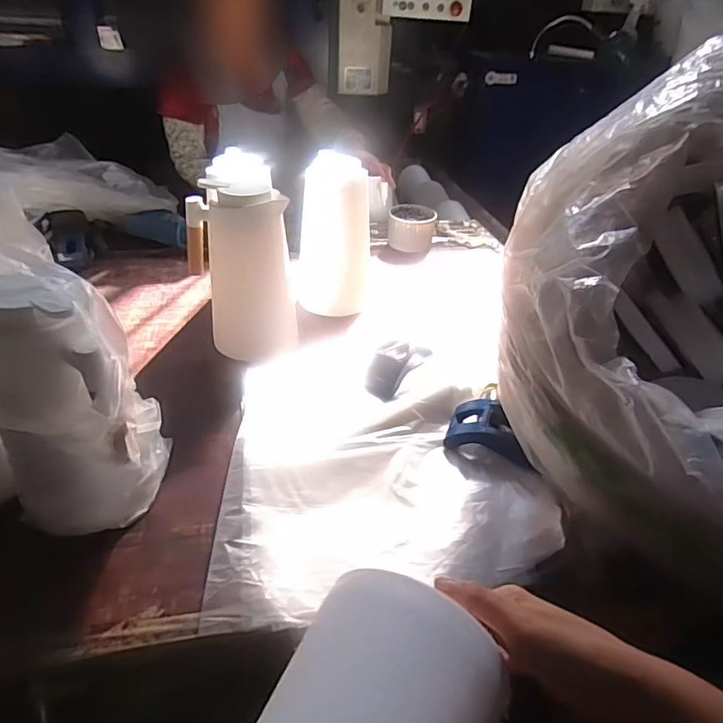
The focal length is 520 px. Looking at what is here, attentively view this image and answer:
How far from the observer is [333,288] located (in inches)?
35.56

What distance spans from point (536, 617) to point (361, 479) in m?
0.294

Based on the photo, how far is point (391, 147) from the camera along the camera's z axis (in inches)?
99.19

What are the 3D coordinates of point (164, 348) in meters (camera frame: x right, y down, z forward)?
(-0.309, -0.021, 0.815)

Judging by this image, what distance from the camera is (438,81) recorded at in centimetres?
234.3

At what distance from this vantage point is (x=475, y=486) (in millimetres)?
603

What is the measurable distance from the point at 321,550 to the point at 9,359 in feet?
1.089

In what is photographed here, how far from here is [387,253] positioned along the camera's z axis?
1.183 m

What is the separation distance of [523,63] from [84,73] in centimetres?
179.9

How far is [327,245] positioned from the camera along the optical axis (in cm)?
88.5

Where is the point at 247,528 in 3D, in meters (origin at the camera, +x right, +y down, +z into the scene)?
(-0.116, 0.169, 0.526)

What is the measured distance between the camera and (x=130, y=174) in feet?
4.915

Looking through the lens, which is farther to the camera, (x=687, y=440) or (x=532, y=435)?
(x=532, y=435)

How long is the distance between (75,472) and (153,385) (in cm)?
27.7

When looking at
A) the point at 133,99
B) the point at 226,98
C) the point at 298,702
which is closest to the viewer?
the point at 298,702

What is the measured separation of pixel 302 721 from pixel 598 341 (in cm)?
37.7

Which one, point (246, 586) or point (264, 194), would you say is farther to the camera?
point (264, 194)

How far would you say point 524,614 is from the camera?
0.331m

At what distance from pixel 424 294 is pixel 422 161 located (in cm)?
176.7

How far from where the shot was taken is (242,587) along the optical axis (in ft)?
1.571

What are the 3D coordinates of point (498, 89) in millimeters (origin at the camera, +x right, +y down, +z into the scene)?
(605, -1201, 2291)

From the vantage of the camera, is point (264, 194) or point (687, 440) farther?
point (264, 194)

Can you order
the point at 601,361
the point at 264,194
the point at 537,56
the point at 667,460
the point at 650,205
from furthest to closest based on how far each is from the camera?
the point at 537,56 > the point at 264,194 > the point at 650,205 > the point at 601,361 > the point at 667,460
